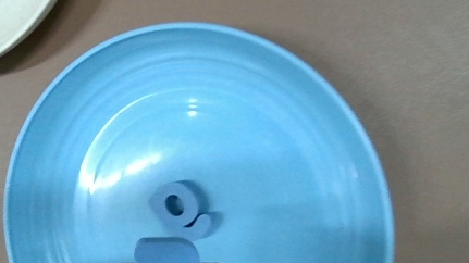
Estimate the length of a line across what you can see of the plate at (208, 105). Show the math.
True span: about 19.1 cm
Opposite edges: (8, 173), (386, 188)
Span in pixels = sqrt((386 - 8)^2 + (188 - 173)^2) = 378 px
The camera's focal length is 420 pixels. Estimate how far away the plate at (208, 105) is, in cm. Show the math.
Distance = focal length * true span / span in pixels = 420 * 19.1 / 378 = 21.2 cm
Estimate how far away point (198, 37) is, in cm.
20.5
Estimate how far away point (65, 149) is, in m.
0.237
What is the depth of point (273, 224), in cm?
21.4
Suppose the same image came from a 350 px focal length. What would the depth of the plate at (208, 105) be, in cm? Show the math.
Distance = focal length * true span / span in pixels = 350 * 19.1 / 378 = 17.7 cm
